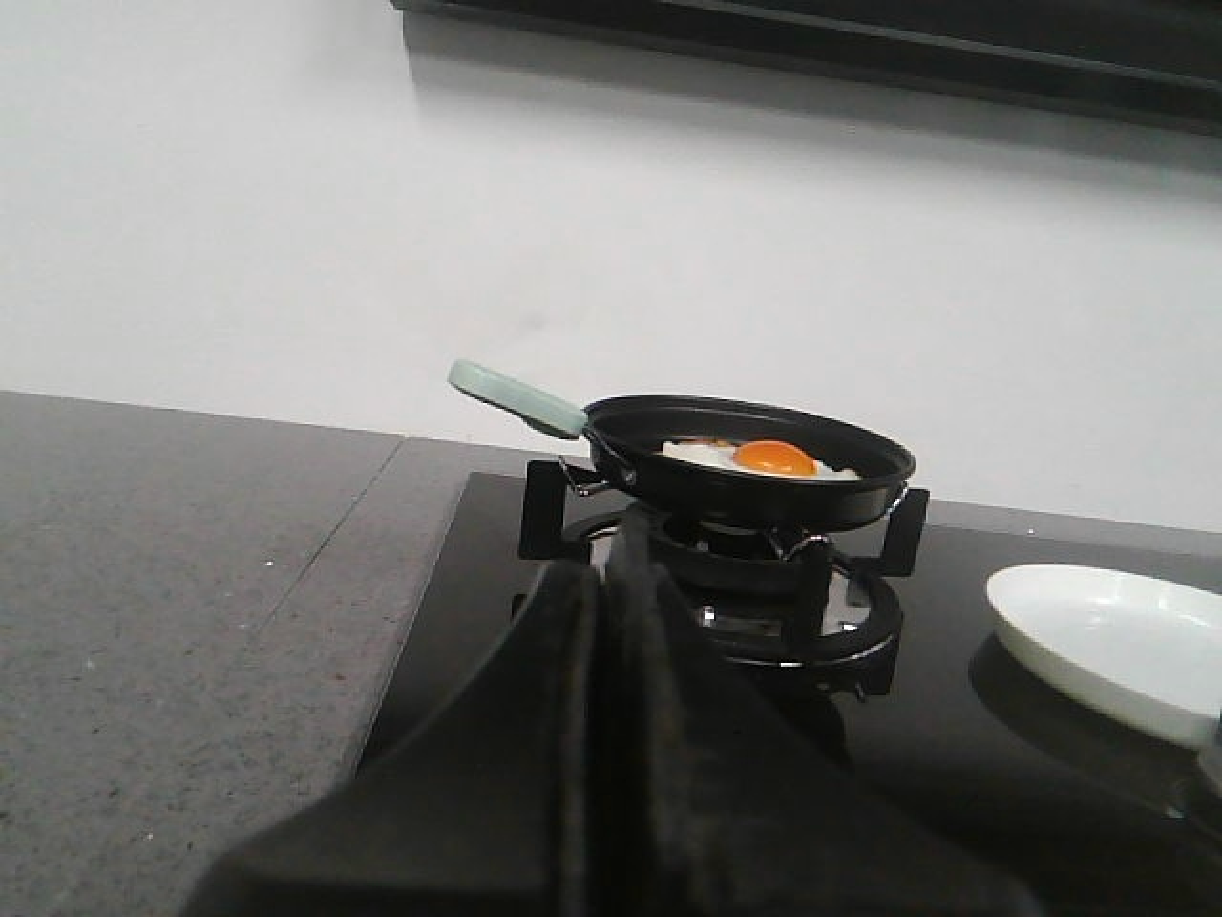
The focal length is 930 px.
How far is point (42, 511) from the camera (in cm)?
48.7
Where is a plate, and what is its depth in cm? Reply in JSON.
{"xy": [1127, 644], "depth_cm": 47.4}
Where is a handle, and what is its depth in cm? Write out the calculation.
Location: (558, 419)
Endpoints: (452, 365), (584, 431)
Span in the image = √((584 − 452)² + (431 − 365)²) = 148 px
True span ≈ 6.4 cm
Depth = focal length × true span / span in the image = 930 × 6.4 / 148 = 40.2 cm
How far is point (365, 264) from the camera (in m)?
0.702
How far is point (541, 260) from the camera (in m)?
0.709
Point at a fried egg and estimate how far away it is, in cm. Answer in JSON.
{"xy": [760, 457], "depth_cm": 46.1}
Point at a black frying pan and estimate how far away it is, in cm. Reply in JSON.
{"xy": [694, 415], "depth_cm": 52.8}
